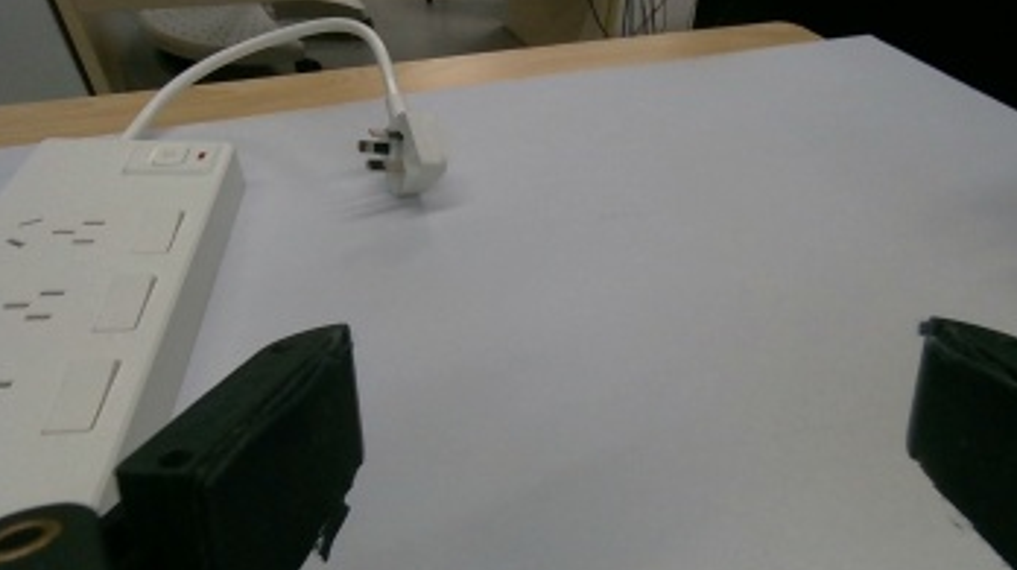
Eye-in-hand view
[request] Depth-wise, the power strip seen at (83, 261) or the plug seen at (404, 147): which comes first?
[reply] The power strip.
[request] Quick check: width of the plug seen at (404, 147), in mm?
[reply] 35 millimeters.
